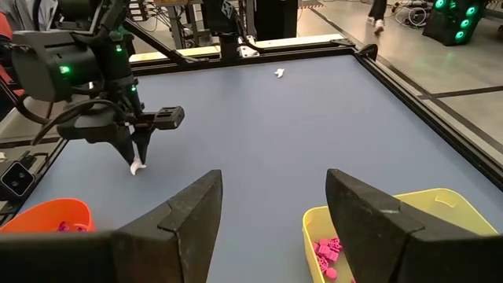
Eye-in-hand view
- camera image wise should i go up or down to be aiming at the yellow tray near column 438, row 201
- It has to go down to point at the yellow tray near column 438, row 201.
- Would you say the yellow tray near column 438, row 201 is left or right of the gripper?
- For the yellow tray near column 438, row 201, it's right.
